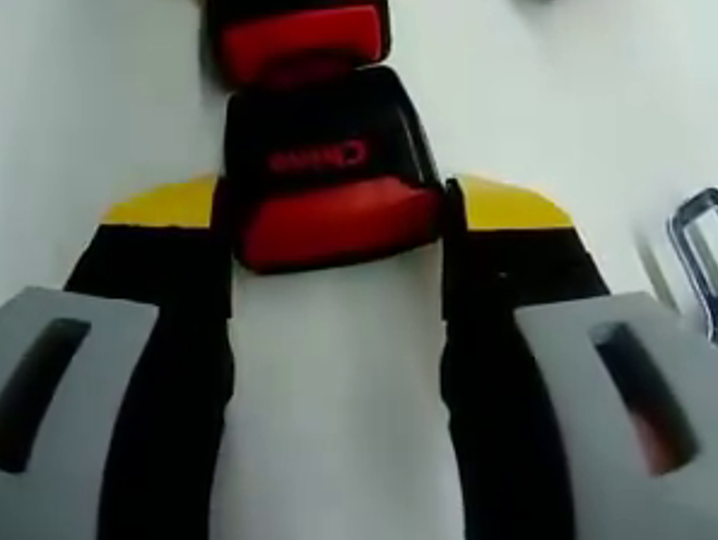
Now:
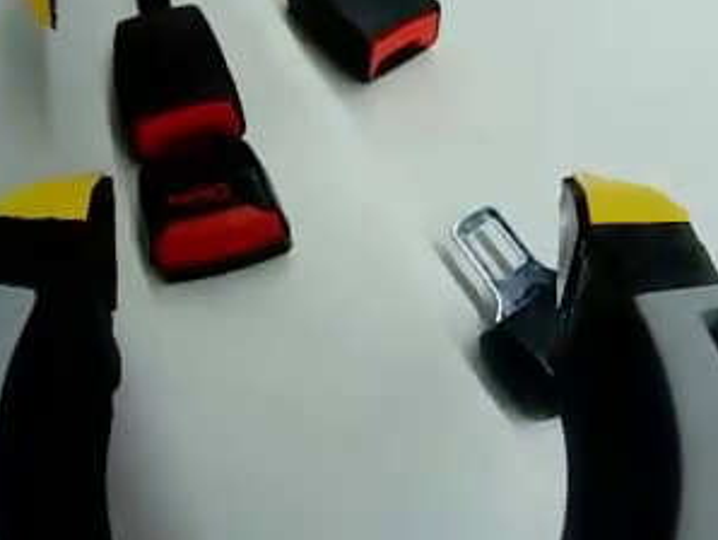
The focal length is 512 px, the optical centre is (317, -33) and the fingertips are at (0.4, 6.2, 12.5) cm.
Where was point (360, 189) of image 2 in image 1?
[547, 147]
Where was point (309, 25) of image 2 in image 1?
out of view
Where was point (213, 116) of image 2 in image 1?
[345, 28]
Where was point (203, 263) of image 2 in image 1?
[321, 257]
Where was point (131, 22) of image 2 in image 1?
out of view
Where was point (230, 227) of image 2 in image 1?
[362, 210]
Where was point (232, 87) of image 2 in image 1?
out of view
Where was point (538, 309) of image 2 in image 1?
out of view
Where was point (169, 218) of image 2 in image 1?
[273, 192]
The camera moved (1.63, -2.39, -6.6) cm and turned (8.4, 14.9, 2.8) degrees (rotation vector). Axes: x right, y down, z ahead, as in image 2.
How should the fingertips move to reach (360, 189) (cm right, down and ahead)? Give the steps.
Same point in image 1: (547, 147)
Lens distortion: too large to triangulate
Estimated depth ≈ 20.2 cm
Right of the camera ≈ 1.8 cm
Down from the camera ≈ 9.4 cm
Offset = (right, down, depth) - fingertips = (1.8, 9.4, 20.2) - (0.4, 6.2, 12.5) = (1.4, 3.2, 7.7) cm
Between the fingers? no
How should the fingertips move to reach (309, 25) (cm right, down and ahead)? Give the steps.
Same point in image 1: out of view, so can't triangulate
Estimated depth ≈ 27.1 cm
Right of the camera = (x - centre x) * depth / focal length = (309 - 317) * 27.1 / 512 = -0.4 cm
Down from the camera = (y - centre y) * depth / focal length = (25 - (-33)) * 27.1 / 512 = 3.1 cm
Offset = (right, down, depth) - fingertips = (-0.4, 3.1, 27.1) - (0.4, 6.2, 12.5) = (-0.8, -3.1, 14.6) cm
Between the fingers? no
